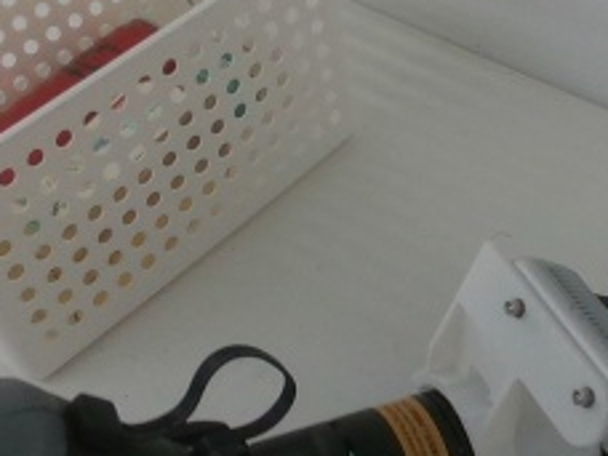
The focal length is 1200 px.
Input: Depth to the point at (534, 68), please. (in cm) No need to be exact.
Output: 73 centimetres
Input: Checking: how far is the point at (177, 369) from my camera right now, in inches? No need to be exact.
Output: 24 inches
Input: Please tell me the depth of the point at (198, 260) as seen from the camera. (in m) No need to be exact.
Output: 0.66 metres
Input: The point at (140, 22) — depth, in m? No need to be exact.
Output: 0.77 metres
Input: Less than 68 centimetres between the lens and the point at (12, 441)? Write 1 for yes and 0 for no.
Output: 1
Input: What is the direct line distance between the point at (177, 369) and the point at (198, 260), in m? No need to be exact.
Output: 0.07 metres
